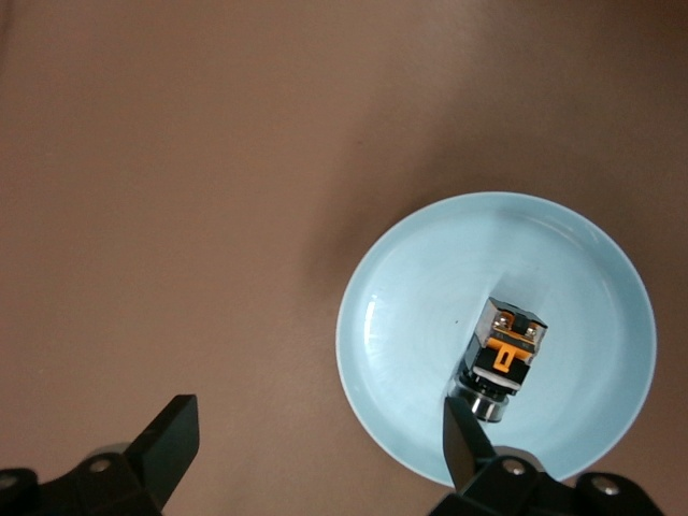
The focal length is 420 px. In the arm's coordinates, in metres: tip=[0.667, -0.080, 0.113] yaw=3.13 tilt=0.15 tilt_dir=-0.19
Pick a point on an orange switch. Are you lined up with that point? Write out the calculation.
Orange switch: at (505, 352)
Where the gripper would land: (356, 348)
Error right in the image ≈ 0.087 m
Error up in the image ≈ 0.006 m
Image right, in the arm's axes = (cos(yaw), sin(yaw)) = (cos(3.13), sin(3.13)) = (-1.000, 0.012)
Image up, in the arm's axes = (-sin(yaw), cos(yaw)) = (-0.012, -1.000)
Move = error right · image right + error up · image up = 0.087 · (-1.000, 0.012) + 0.006 · (-0.012, -1.000) = (-0.087, -0.005) m
New position = tip + move = (0.667, -0.080) + (-0.087, -0.005) = (0.580, -0.085) m
Length of the move = √((-0.087)² + (-0.005)²) = 0.087 m
Lined up (within 0.02 m)? 0.087 ≥ 0.02, so no
